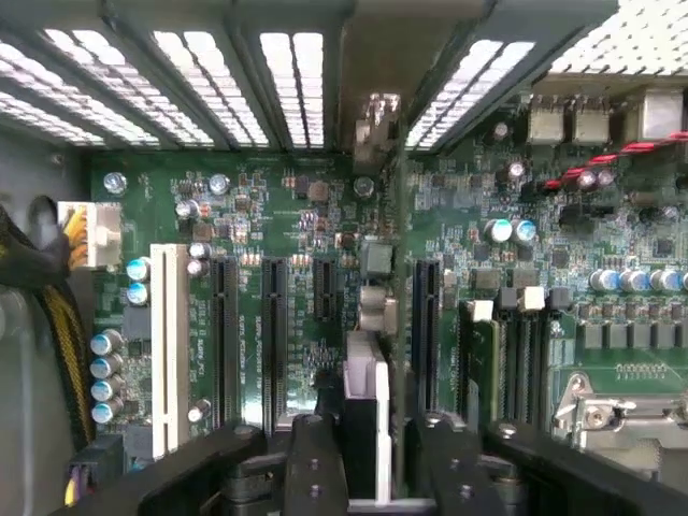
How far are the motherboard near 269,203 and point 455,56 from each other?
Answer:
About 10.2 cm.
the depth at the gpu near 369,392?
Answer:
About 11.4 cm.
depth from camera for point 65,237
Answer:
About 13.3 cm.
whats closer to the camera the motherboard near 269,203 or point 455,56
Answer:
Point 455,56.
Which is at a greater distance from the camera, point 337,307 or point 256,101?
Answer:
Point 337,307.
